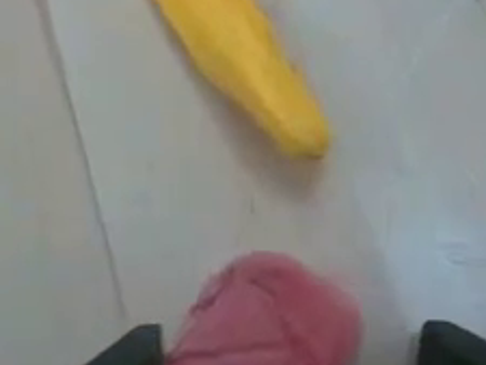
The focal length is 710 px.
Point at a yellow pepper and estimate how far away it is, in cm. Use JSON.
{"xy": [221, 26], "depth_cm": 12.4}
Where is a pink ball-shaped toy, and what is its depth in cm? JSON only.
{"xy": [260, 357], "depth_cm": 9.4}
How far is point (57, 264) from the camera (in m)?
0.123
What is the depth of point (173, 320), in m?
0.118
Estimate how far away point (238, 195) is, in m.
0.124
